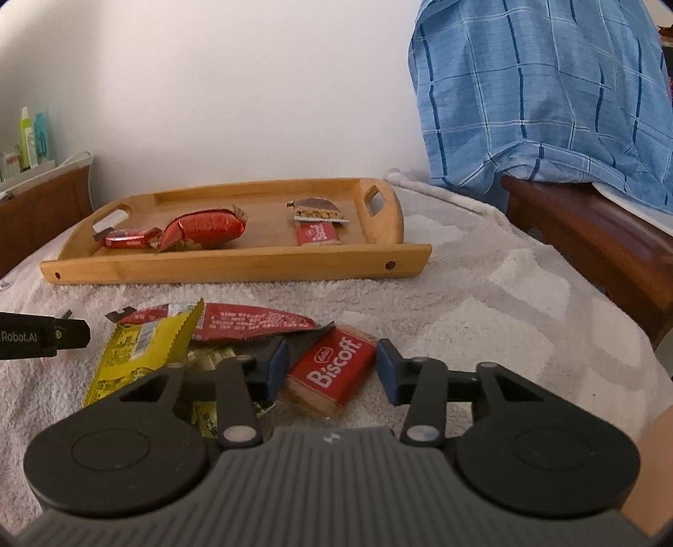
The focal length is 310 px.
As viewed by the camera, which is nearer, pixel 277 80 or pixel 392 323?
pixel 392 323

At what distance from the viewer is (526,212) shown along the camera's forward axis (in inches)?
18.85

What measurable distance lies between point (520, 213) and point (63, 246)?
0.701 metres

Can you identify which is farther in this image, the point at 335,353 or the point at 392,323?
the point at 392,323

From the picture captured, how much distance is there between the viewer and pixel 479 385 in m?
0.078

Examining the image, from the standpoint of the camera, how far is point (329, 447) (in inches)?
2.09

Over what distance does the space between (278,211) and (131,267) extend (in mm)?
189

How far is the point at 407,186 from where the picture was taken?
0.540 metres

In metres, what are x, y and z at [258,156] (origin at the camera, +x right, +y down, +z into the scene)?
(-0.170, -0.250, 0.667)

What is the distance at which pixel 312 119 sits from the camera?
631 mm

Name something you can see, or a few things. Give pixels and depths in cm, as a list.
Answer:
- red Biscoff biscuit (332, 370): 15.4 cm
- yellow packet (139, 358): 13.4 cm
- dark wooden rail (589, 227): 30.4 cm
- blue plaid shirt (547, 92): 38.1 cm
- long red wrapper (252, 322): 17.5 cm

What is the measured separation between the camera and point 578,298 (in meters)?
0.220

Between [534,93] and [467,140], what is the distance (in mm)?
189

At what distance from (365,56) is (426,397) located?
0.691 m

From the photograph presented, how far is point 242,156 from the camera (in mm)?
667

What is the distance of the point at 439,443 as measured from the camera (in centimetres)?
5.4

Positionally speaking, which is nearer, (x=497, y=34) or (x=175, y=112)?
(x=497, y=34)

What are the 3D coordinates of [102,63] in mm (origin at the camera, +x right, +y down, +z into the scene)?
(-601, -531, 516)
